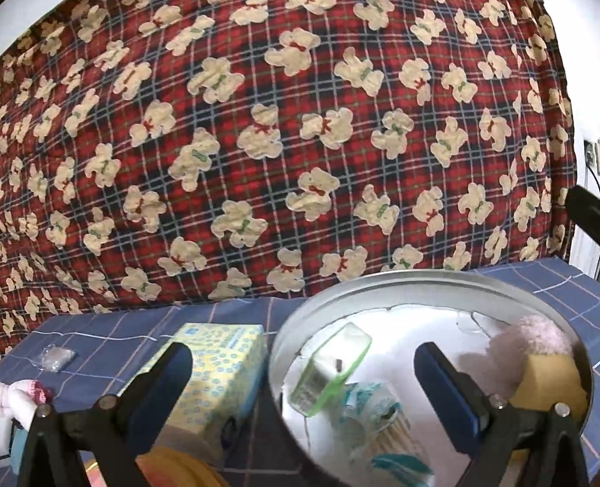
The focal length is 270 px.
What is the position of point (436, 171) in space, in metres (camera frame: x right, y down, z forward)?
(0.213, -0.118, 0.373)

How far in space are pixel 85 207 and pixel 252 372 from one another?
0.373 m

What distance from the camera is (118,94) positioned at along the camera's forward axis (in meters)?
0.289

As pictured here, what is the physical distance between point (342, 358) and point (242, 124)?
30.2 centimetres

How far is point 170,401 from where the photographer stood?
0.078m

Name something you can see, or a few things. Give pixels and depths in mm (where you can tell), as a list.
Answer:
- blue bed sheet (573, 293)
- round tin (322, 301): 266 mm

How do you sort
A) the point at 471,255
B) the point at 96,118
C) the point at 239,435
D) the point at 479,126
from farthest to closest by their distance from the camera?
the point at 471,255 → the point at 479,126 → the point at 96,118 → the point at 239,435

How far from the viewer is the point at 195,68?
29.2 cm

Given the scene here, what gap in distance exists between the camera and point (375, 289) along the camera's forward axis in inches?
11.88

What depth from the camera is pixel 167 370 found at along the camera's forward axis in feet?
0.266

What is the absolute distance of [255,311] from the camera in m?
0.369

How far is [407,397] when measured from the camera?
0.187 metres

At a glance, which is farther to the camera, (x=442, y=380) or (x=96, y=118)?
(x=96, y=118)

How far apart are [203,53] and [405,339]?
0.447 m

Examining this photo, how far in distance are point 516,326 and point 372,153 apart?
28.6 cm

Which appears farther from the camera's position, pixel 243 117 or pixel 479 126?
pixel 479 126

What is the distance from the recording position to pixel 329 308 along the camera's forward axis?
27.7 centimetres

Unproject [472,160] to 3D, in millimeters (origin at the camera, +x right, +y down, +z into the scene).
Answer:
(286, -146, 365)
